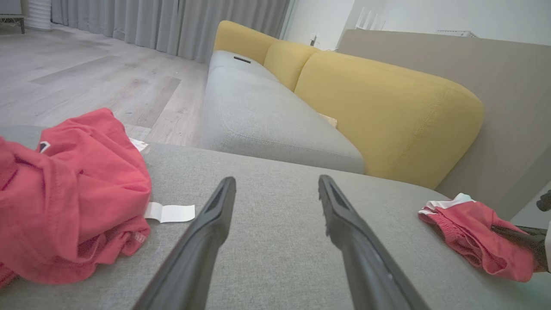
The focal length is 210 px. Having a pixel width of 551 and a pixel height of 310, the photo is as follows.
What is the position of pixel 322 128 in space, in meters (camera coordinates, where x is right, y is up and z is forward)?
(0.185, 0.143, 0.828)

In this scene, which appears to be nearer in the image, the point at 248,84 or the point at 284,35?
the point at 248,84

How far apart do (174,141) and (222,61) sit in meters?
0.86

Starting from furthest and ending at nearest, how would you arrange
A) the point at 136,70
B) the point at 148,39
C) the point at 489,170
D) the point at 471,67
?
the point at 148,39, the point at 136,70, the point at 471,67, the point at 489,170

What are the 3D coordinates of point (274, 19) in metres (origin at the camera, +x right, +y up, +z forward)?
(-0.018, 2.271, 3.233)

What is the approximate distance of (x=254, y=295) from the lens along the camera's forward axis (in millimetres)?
181

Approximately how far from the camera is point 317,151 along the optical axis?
0.68 m

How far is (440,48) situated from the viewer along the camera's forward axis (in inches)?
37.30

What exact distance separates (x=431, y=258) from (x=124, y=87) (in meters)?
1.88

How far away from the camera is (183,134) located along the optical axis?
1.16 meters

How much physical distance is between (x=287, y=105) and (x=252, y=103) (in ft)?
0.69

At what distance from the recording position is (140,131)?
1043 millimetres

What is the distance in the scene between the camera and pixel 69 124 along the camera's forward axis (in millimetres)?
214

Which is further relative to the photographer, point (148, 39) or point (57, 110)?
point (148, 39)

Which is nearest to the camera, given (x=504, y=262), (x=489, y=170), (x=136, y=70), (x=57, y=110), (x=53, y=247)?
(x=53, y=247)

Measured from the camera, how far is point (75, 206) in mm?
134

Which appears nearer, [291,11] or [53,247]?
[53,247]

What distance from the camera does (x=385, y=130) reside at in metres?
0.78

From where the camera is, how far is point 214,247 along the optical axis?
0.08 metres

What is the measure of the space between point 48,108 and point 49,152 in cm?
119.7

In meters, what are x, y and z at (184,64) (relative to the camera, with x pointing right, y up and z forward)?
(-1.222, 1.345, 2.786)

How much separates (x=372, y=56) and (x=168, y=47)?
2989 mm

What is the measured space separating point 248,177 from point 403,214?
298 millimetres
